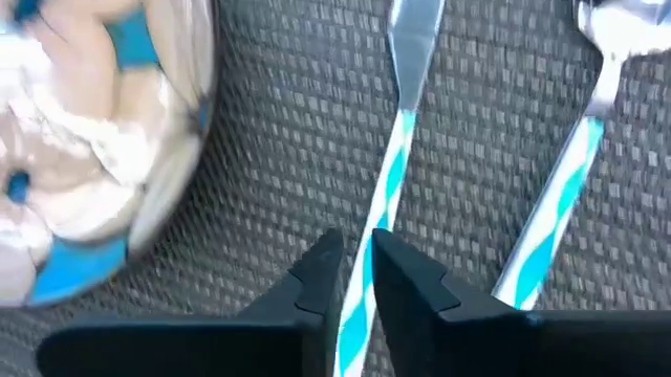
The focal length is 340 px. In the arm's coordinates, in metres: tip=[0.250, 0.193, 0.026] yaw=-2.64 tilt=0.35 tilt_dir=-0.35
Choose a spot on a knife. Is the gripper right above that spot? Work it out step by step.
Knife: at (393, 178)
Spot straight below the gripper: (376, 225)
Offset right in the image ~ 0.006 m
Offset up in the image ~ 0.019 m
Image right, in the arm's axes = (cos(yaw), sin(yaw)) = (cos(-2.64), sin(-2.64)) = (-0.877, -0.481)
Image up, in the arm's axes = (-sin(yaw), cos(yaw)) = (0.481, -0.877)
Move = offset right * image right + offset up * image up = 0.006 * (-0.877, -0.481) + 0.019 * (0.481, -0.877) = (0.004, -0.020) m
Target = tip + move = (0.250, 0.193) + (0.004, -0.020) = (0.254, 0.173) m
Distance to move = sqrt(0.004**2 + (-0.020)**2) = 0.02040 m
Lined up (within 0.02 m)? 0.02040 >= 0.02, so no
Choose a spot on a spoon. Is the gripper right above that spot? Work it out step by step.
Spoon: at (576, 169)
Spot straight below the gripper: (376, 225)
Offset right in the image ~ 0.071 m
Offset up in the image ~ 0.024 m
Image right, in the arm's axes = (cos(yaw), sin(yaw)) = (cos(-2.64), sin(-2.64)) = (-0.877, -0.481)
Image up, in the arm's axes = (-sin(yaw), cos(yaw)) = (0.481, -0.877)
Move = offset right * image right + offset up * image up = 0.071 * (-0.877, -0.481) + 0.024 * (0.481, -0.877) = (-0.051, -0.055) m
Target = tip + move = (0.250, 0.193) + (-0.051, -0.055) = (0.199, 0.138) m
Distance to move = sqrt((-0.051)**2 + (-0.055)**2) = 0.075 m
Lined up (within 0.02 m)? 0.075 >= 0.02, so no
